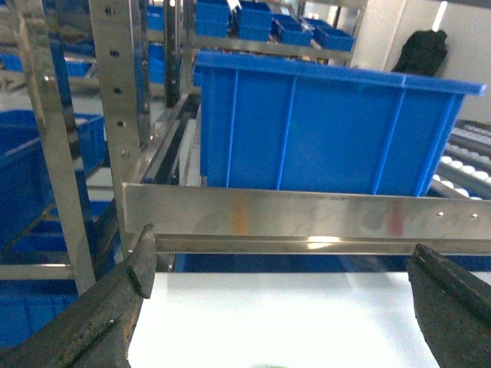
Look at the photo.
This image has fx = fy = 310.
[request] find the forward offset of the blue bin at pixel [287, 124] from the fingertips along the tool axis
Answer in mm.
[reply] Around 285 millimeters to go.
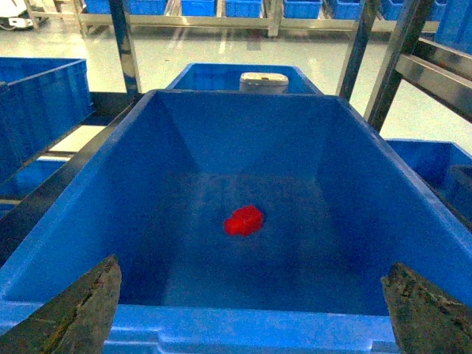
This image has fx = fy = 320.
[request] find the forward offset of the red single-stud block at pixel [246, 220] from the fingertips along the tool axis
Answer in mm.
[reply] Around 331 millimeters to go.
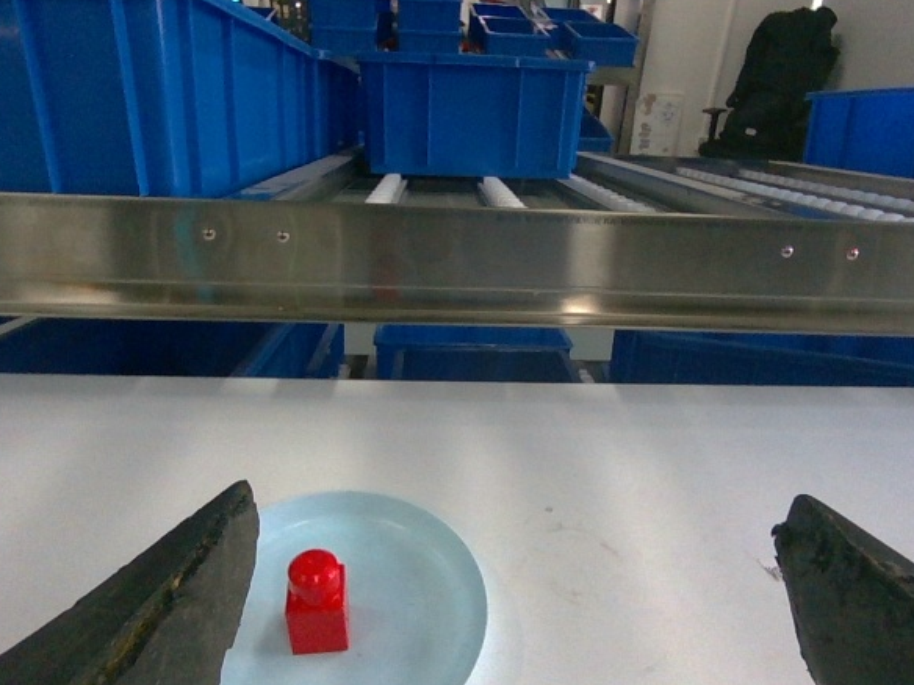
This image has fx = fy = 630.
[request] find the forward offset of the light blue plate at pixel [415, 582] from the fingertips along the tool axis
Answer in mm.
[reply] Around 194 millimeters to go.
